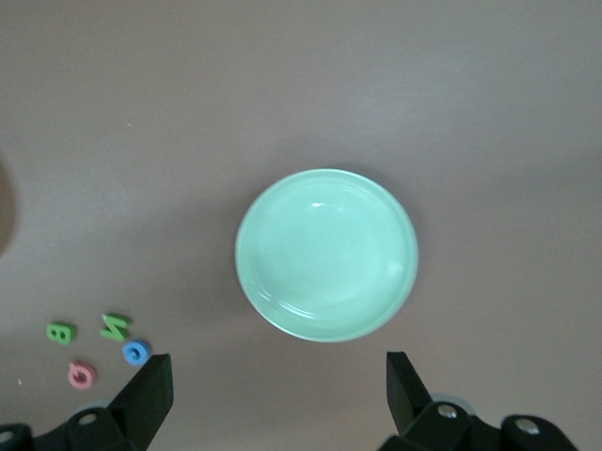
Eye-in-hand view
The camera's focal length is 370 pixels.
Question: Estimate the distance between the camera and the spot at (586, 203). Answer in a sentence.
Answer: The depth is 39.9 centimetres.

Question: distance camera the mint plate
Answer in a sentence. Don't guess: give "missing" if it isn't shown.
Answer: Its depth is about 42.3 centimetres.

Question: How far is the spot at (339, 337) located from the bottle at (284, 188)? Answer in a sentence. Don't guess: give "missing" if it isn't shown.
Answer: missing

